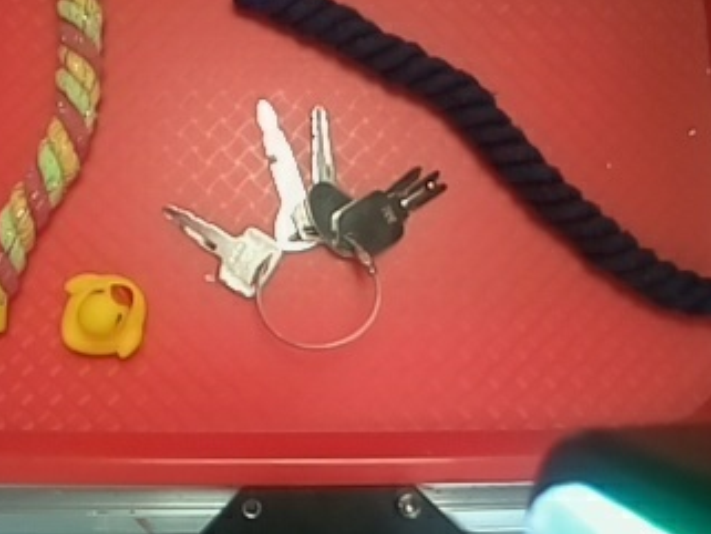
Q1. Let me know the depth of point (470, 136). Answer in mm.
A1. 340

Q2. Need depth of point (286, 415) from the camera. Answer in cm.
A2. 32.4

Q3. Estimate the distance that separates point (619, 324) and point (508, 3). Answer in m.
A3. 0.159

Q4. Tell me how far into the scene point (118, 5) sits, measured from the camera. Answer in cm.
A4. 33.4

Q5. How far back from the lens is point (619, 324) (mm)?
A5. 346

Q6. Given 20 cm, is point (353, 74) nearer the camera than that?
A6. no

